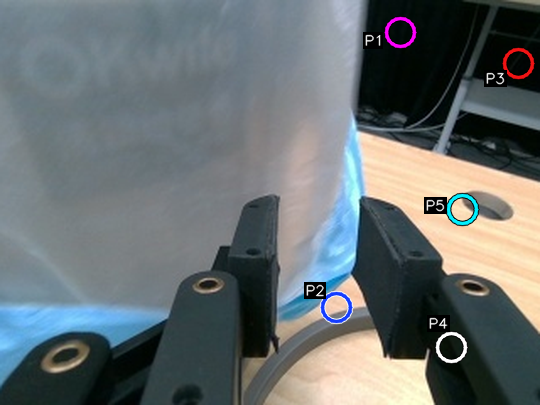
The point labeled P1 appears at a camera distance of 1811 mm.
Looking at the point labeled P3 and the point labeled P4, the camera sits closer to the point labeled P4.
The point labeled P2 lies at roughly 260 mm from the camera.
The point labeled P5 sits 358 mm from the camera.
